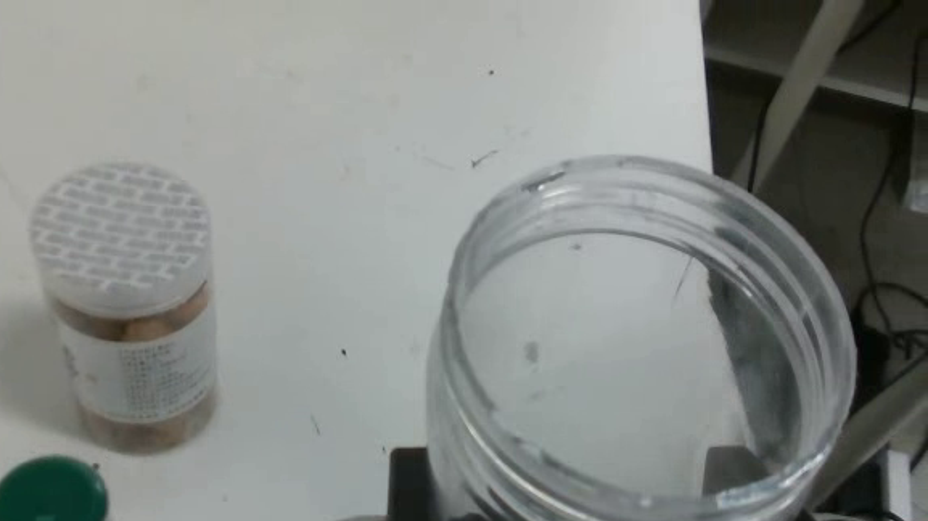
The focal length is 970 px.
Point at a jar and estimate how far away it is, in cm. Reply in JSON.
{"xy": [118, 229], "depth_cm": 36.2}
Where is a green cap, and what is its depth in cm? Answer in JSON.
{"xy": [47, 507], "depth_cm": 31.5}
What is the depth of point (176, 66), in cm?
57.8
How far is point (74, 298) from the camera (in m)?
0.35
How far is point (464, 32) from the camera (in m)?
0.63
